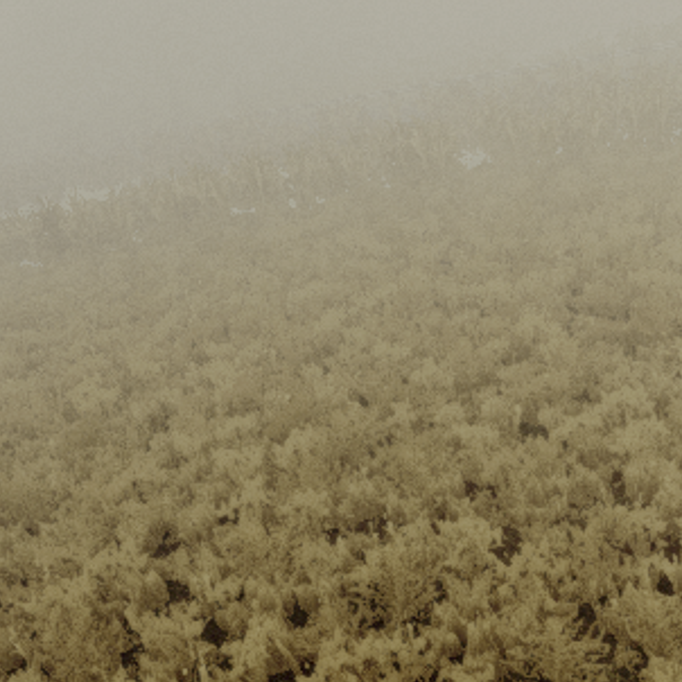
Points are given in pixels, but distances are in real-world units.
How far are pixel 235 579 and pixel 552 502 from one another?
2.91 m

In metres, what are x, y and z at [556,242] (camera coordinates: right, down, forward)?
(3.64, -1.66, 12.09)

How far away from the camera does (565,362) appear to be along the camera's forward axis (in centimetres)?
831

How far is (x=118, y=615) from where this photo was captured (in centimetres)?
656

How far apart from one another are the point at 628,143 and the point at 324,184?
27.4 feet

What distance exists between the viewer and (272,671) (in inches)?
222

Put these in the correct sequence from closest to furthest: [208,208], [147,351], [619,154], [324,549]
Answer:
[324,549] < [147,351] < [619,154] < [208,208]

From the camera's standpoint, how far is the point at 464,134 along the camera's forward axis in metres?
23.7

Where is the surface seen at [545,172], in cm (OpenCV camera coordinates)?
(482, -397, 1691)

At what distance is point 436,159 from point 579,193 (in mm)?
4876

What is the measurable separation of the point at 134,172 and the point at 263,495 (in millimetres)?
33978

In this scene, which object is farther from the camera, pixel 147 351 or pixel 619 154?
pixel 619 154

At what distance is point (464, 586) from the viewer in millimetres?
5614

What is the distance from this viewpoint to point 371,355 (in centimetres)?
1001

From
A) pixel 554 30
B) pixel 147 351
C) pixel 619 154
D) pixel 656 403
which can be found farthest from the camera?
pixel 554 30

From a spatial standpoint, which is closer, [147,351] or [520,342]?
[520,342]

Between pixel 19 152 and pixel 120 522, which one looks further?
pixel 19 152

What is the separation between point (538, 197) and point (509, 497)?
10.4 meters

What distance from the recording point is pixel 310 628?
5.48 meters

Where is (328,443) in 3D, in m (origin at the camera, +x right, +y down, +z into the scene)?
(-0.13, 1.11, 7.81)
